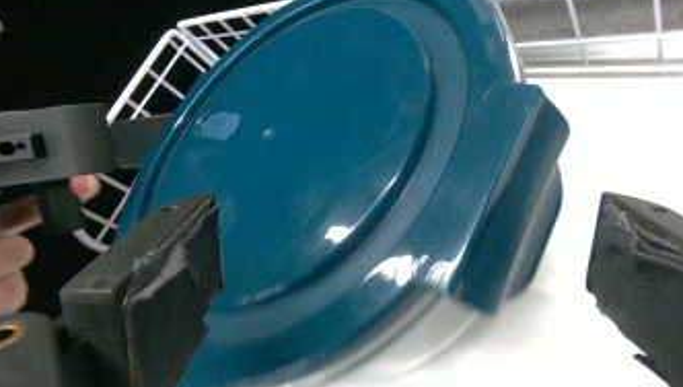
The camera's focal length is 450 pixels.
Input: Does the gap between the lens and the spot at pixel (624, 132) exceed 10 cm? True or false?
Output: true
Input: Does the gap between the lens and the spot at pixel (254, 248) exceed 30 cm? True or false?
Output: false
Input: Does the gap between the lens and the spot at pixel (75, 342) exceed 10 cm? True or false?
Output: false
Input: Does the gap between the lens and the spot at pixel (122, 143) exceed 40 cm? True or false?
Output: false
Input: Does the gap between the lens and the spot at pixel (661, 385) exceed 10 cm? True or false?
Output: true
